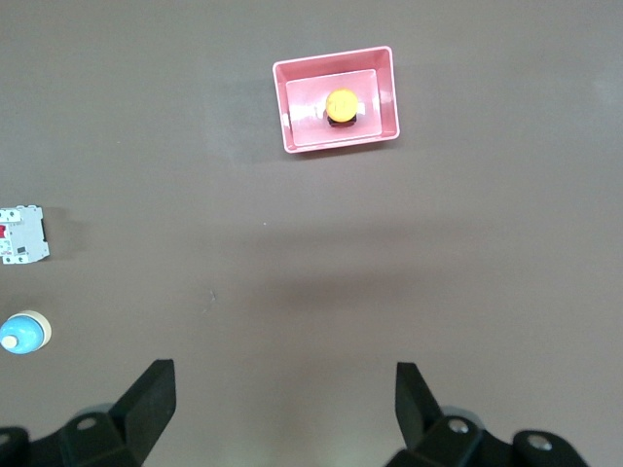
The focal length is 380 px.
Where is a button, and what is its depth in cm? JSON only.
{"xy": [342, 104], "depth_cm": 44.8}
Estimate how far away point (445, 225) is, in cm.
55.6
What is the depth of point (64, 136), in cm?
53.3
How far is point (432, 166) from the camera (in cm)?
54.1
